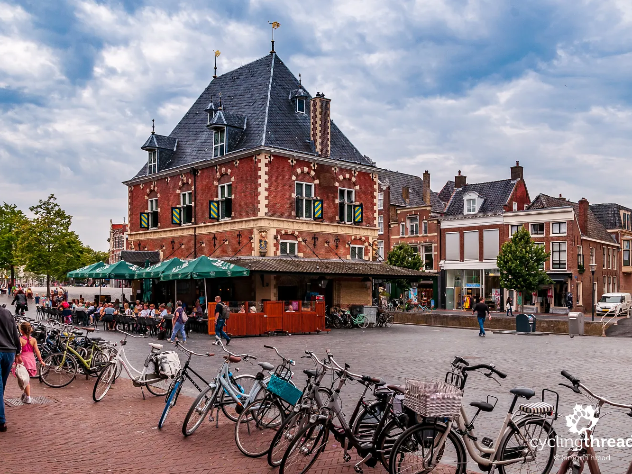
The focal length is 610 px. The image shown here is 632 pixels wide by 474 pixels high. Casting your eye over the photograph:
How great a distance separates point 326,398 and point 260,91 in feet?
88.7

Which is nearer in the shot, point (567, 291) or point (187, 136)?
point (187, 136)

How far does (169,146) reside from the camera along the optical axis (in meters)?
34.1

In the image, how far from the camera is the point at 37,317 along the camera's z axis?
1087 inches

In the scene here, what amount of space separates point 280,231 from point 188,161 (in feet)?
24.6

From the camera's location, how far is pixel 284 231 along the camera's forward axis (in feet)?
93.4

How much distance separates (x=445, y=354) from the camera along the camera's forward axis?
1697 centimetres

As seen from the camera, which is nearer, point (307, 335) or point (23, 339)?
point (23, 339)

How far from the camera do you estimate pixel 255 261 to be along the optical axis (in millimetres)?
25780

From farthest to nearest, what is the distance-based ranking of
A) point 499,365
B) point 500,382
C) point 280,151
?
point 280,151
point 499,365
point 500,382

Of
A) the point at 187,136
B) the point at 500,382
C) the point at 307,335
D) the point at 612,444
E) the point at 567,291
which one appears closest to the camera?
the point at 612,444

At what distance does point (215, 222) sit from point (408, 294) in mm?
26103

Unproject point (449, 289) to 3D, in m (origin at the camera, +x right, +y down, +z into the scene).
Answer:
(10.73, 4.24, 49.02)

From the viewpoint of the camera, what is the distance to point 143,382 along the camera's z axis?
9.38 m

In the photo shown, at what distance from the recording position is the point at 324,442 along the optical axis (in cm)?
592

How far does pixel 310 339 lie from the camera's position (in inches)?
850

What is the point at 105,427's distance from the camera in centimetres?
769

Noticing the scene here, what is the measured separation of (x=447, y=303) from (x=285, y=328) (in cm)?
2835

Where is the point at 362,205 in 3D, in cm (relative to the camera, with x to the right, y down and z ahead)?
(243, -163, 3184)

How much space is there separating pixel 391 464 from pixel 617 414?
4957mm

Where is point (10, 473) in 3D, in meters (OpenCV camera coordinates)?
(-2.93, 2.27, 5.77)

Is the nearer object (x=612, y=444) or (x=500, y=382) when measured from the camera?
(x=612, y=444)

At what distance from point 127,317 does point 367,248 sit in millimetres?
14248
